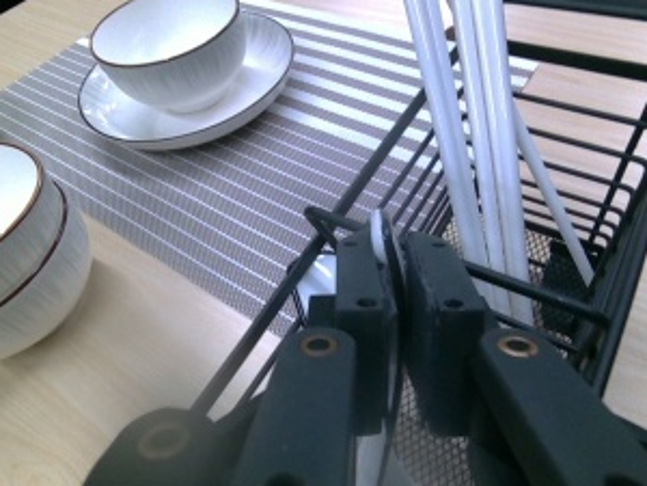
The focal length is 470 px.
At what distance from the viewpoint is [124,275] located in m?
0.31

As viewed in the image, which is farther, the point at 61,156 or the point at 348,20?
the point at 348,20

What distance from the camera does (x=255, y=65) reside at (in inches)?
16.43

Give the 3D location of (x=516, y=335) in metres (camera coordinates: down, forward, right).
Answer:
(0.014, 0.071, 0.030)

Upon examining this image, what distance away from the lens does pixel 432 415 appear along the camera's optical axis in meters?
0.08

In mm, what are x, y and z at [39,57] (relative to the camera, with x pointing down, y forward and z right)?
(-198, 514, -302)

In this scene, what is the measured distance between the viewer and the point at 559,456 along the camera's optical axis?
0.160ft

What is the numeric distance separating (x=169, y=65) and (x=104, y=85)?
125mm

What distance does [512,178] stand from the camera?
16.9 cm

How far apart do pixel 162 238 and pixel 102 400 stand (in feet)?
0.36

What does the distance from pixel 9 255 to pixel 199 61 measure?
0.18 m

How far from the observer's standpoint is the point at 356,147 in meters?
0.35

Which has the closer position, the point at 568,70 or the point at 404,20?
the point at 568,70

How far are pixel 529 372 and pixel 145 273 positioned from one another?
28.5 cm

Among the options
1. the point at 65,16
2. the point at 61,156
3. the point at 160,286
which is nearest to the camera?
the point at 160,286

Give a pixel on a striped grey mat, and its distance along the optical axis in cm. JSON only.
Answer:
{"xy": [221, 189], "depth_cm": 34.5}

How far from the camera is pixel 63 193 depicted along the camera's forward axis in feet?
0.88

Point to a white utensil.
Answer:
(380, 240)

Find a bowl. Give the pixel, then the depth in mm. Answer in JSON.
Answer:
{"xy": [173, 39], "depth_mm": 396}

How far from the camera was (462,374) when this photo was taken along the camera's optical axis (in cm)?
7.6
